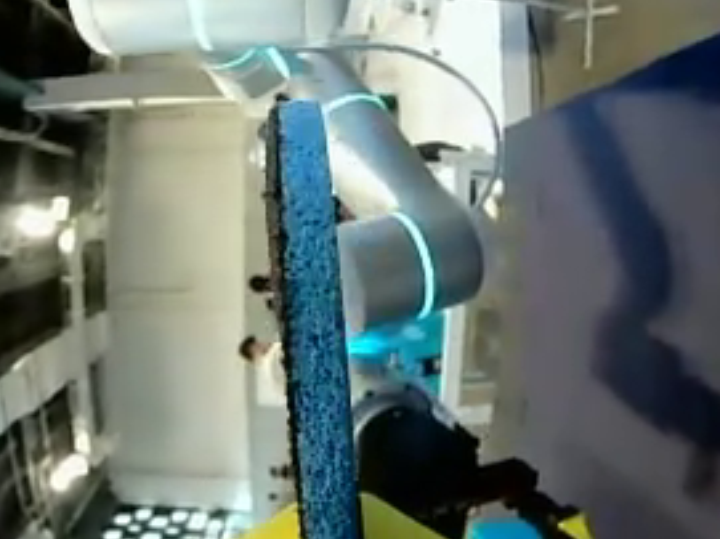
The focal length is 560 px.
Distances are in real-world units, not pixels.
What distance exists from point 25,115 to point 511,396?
6.65 m

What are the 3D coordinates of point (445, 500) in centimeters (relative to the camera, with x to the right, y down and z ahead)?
(5.8, 15.5, 35.4)

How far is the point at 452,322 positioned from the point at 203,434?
6782 mm

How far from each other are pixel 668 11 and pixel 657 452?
1.53m

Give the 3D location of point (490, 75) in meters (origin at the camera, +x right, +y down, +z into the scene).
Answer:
(0.672, -0.999, 2.726)

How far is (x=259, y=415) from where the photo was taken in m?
7.61

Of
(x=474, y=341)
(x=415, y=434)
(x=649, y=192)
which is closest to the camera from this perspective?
(x=415, y=434)

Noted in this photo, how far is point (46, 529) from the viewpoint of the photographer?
5780 millimetres

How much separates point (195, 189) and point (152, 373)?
102.60 inches

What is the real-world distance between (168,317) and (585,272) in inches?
285.28

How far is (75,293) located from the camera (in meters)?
6.89

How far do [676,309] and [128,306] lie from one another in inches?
299.68

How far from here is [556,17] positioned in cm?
224.6

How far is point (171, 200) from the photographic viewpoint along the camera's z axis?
7.23 metres

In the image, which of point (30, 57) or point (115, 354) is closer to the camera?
point (30, 57)

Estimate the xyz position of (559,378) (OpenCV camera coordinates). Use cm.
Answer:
(30.5, 16.5, 81.2)

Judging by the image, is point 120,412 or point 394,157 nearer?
point 394,157

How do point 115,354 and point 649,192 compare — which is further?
point 115,354

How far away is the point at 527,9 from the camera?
2534mm

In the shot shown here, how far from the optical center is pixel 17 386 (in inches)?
216.57

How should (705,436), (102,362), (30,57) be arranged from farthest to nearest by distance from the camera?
(102,362) → (30,57) → (705,436)

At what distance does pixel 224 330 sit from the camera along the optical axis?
7447 millimetres

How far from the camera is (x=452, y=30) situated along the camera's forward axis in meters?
3.23
